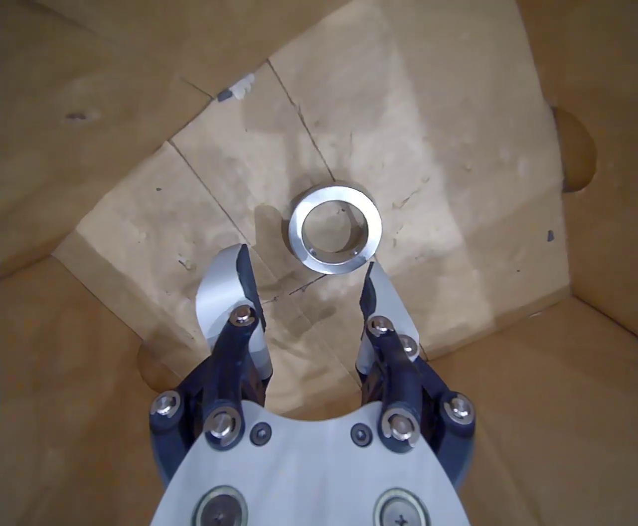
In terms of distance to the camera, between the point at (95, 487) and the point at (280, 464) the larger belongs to the point at (95, 487).
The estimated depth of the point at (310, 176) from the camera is 0.13 metres.
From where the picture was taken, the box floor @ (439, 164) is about 0.12 metres away.
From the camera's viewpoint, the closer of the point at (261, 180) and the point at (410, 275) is the point at (261, 180).
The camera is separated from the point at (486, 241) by 0.14 metres.
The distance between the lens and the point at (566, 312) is 0.15 metres.
